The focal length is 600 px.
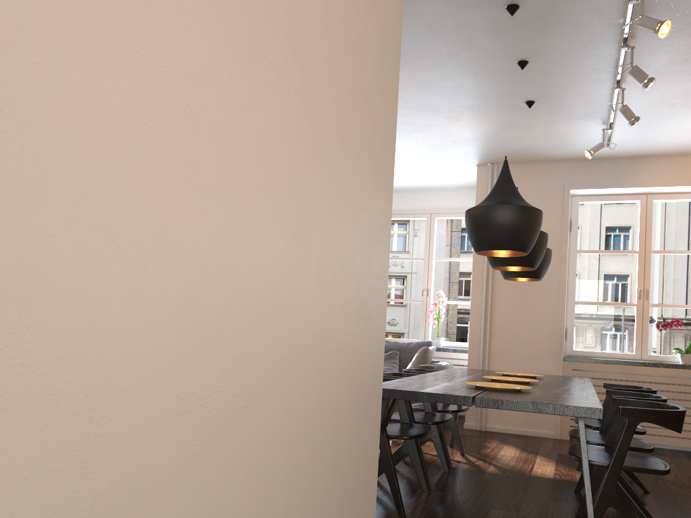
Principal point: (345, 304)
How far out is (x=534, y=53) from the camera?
3828 millimetres

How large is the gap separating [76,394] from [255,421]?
1.03 ft

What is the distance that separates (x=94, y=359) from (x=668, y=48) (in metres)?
4.16

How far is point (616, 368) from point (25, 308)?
6.04m

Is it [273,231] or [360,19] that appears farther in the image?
[360,19]

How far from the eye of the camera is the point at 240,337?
741 mm

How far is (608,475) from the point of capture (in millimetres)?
2717

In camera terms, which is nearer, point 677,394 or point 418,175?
point 677,394

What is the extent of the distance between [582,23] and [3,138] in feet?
12.2

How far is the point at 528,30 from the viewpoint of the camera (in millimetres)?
3552

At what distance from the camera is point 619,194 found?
19.9 ft

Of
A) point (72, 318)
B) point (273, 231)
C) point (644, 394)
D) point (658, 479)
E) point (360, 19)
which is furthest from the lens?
point (658, 479)

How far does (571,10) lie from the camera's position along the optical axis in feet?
10.9

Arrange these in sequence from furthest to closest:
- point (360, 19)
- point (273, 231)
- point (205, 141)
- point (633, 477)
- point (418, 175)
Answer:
point (418, 175), point (633, 477), point (360, 19), point (273, 231), point (205, 141)

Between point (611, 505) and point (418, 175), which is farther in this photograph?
point (418, 175)

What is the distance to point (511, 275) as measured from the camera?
4.46 m

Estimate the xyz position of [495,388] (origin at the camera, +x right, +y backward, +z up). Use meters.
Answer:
(0.79, -3.14, -0.45)

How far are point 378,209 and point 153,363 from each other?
2.42 feet

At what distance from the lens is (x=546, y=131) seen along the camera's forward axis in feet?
17.1

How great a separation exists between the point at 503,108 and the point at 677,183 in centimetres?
213

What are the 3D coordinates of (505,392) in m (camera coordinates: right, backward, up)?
(0.82, -3.04, -0.45)

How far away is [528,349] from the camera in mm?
6052

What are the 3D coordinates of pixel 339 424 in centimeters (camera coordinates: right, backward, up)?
(-1, -107, -22)
